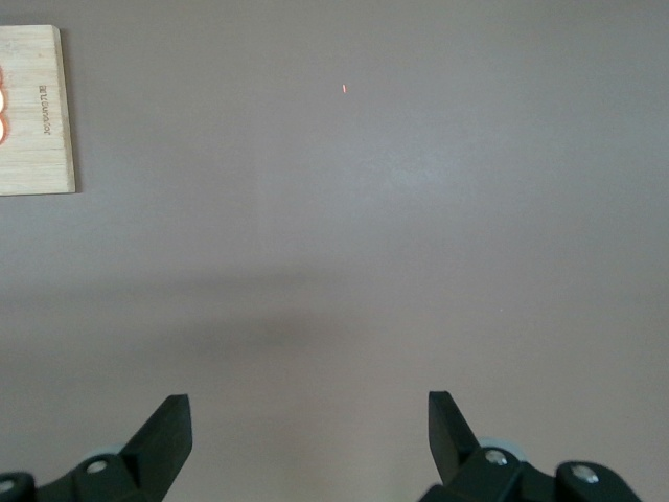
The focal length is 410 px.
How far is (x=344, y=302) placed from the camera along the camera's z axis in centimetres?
62.5

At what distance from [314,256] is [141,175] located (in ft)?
0.946

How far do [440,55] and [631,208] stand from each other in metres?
0.368

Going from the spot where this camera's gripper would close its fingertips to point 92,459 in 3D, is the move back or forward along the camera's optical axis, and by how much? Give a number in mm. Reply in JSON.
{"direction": "back", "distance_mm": 59}

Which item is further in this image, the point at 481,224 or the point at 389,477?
the point at 389,477

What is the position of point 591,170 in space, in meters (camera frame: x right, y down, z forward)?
(0.379, -0.122, 0.599)

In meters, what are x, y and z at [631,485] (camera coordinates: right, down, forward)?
(0.477, 0.377, 0.651)

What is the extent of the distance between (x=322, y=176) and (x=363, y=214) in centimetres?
8.4

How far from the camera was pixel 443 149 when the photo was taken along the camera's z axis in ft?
1.964

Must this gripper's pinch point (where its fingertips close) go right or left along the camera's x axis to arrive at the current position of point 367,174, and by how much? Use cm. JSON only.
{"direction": "right", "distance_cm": 5.6}

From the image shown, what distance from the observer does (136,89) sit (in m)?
0.595

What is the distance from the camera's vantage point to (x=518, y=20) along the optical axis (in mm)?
578

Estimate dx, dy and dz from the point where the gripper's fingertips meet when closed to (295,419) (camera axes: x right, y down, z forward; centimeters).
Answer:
(-5.6, 20.8, 48.3)

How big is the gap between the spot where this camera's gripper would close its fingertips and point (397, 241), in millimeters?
468

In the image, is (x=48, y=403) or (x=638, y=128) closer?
(x=638, y=128)

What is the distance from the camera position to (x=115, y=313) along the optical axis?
0.631m

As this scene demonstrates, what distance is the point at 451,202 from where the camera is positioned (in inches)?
23.89

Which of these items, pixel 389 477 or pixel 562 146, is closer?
pixel 562 146

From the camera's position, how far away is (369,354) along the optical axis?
633mm

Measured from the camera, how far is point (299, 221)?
613 millimetres

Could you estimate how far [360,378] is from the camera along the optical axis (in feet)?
2.092

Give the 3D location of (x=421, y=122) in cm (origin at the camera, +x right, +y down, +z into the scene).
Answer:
(12.5, -19.1, 59.5)

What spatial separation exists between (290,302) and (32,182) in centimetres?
42.5

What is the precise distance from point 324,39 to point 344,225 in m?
0.272

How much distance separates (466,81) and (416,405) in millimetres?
500
